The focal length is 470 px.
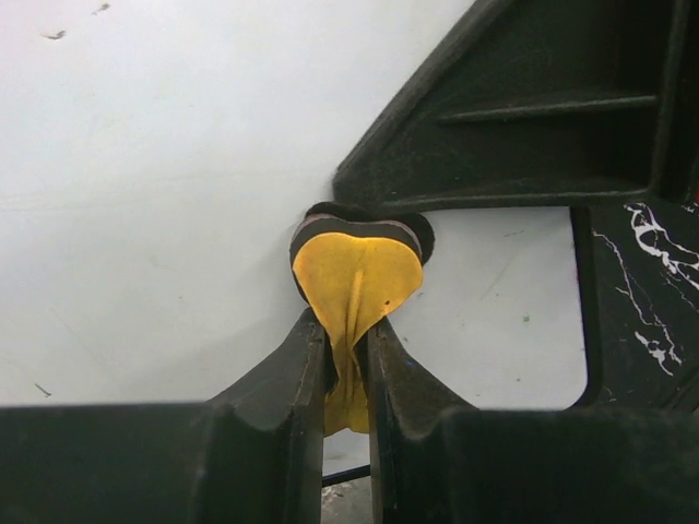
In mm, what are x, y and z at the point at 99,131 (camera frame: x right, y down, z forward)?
(-65, -34, 122)

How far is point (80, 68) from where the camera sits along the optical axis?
11.6 cm

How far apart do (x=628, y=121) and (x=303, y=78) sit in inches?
3.13

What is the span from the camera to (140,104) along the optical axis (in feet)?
0.395

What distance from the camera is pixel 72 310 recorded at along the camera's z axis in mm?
144

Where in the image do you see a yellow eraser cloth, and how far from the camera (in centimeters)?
(355, 273), 11.8 centimeters

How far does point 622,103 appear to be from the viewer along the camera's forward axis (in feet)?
0.348

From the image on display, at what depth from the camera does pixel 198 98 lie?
0.121 metres

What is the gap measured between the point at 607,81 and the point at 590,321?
8.2cm

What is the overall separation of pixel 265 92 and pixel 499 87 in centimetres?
5.8

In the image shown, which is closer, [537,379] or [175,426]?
[175,426]

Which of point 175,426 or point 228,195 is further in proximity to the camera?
point 228,195

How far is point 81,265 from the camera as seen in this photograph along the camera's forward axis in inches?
5.41

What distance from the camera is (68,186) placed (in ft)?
0.419

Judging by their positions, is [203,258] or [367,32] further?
[203,258]

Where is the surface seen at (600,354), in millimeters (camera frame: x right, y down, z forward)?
(89, 33, 166)

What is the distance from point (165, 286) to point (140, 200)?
0.088 ft

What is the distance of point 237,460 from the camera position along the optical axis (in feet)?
0.140
